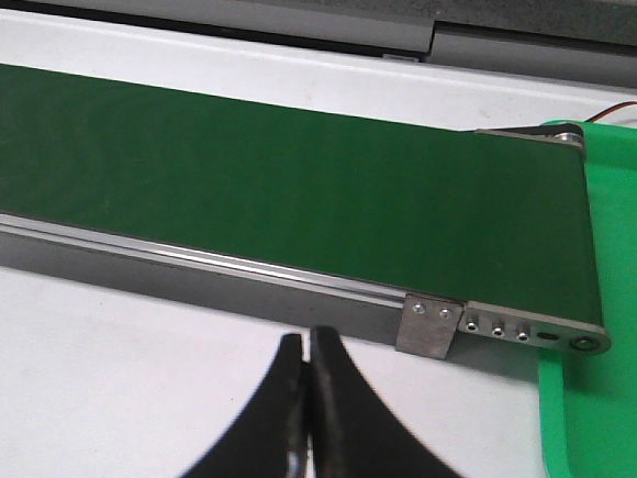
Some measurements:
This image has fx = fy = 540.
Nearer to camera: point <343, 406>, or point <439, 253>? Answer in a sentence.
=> Point <343, 406> is in front.
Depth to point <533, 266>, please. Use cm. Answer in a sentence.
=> It's roughly 32.8 cm from the lens.
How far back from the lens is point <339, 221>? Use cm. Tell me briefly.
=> 34.8 cm from the camera.
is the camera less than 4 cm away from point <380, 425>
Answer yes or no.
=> no
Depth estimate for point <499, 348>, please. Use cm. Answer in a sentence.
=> I'd say 37.1 cm.
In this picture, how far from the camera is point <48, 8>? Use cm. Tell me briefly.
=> Estimated at 61.1 cm.
